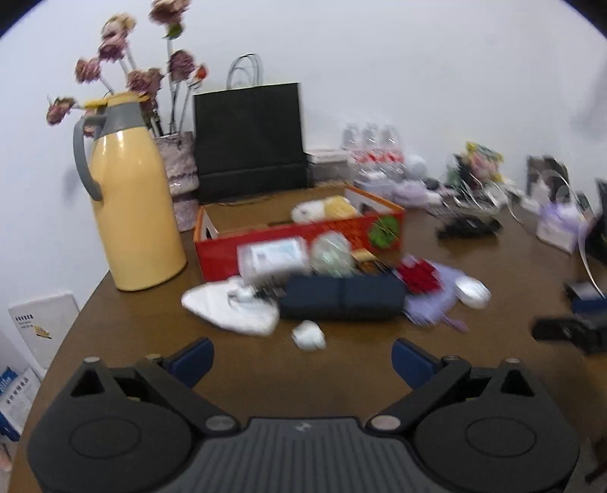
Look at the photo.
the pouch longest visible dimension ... 138 millimetres
